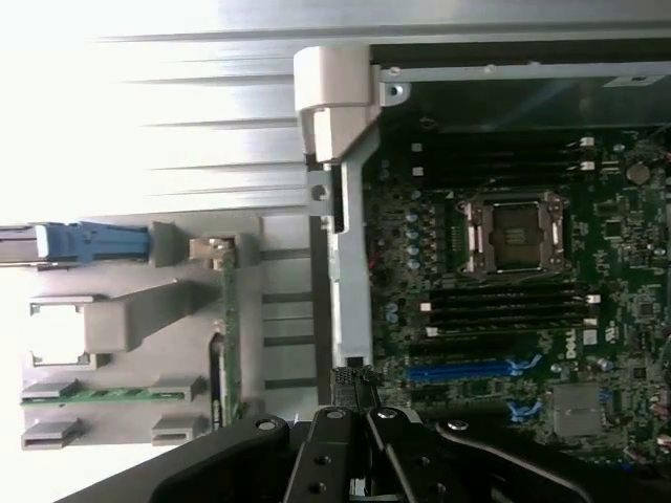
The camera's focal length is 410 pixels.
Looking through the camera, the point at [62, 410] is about 36.7 cm away.
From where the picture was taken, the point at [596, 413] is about 36.5 cm away.
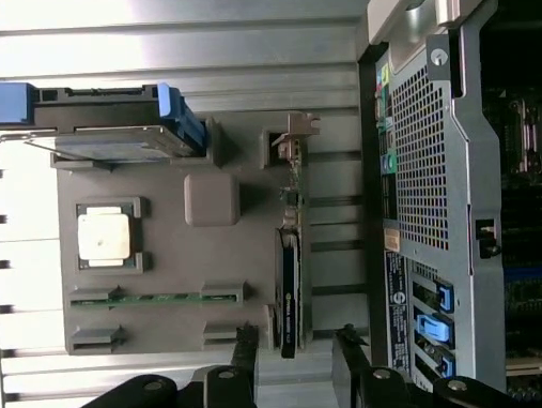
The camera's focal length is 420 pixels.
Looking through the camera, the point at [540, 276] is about 35.3 cm away.
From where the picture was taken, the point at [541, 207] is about 35.6 cm away.
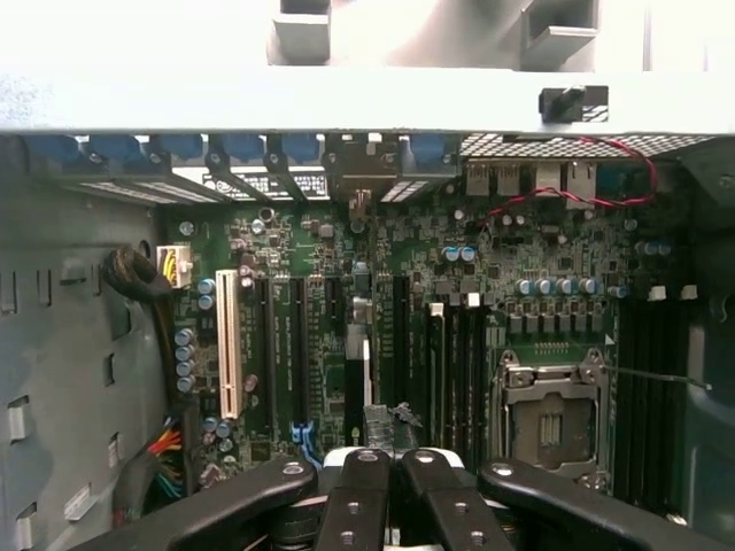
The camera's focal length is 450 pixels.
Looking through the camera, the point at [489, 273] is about 27.7 cm away.
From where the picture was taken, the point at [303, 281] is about 26.7 cm away.
